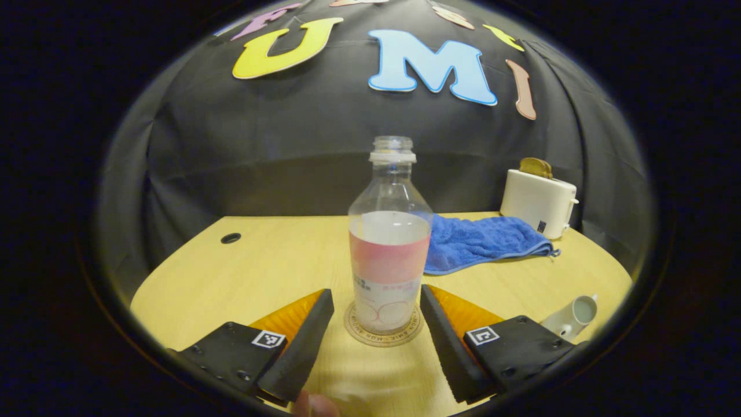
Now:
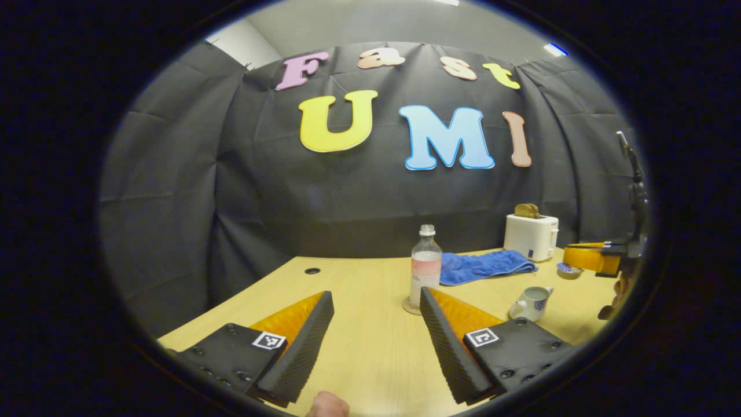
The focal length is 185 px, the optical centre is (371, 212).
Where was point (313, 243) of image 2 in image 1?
[237, 198]
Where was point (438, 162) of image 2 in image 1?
[419, 84]
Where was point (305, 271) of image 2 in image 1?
[223, 239]
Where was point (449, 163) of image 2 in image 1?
[435, 88]
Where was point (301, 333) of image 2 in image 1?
on the gripper
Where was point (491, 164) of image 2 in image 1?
[492, 101]
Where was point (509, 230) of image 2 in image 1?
[511, 190]
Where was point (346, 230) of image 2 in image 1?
[276, 177]
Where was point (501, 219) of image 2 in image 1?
[499, 173]
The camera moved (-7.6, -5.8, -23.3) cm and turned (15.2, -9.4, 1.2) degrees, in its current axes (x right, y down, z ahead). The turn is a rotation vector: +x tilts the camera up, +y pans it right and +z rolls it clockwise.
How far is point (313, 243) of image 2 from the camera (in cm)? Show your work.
In image 1: (237, 198)
Lens distortion: too large to triangulate
Depth by eye ≈ 73.0 cm
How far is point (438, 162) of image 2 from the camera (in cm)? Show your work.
In image 1: (419, 84)
Lens distortion: too large to triangulate
Depth by eye ≈ 66.5 cm
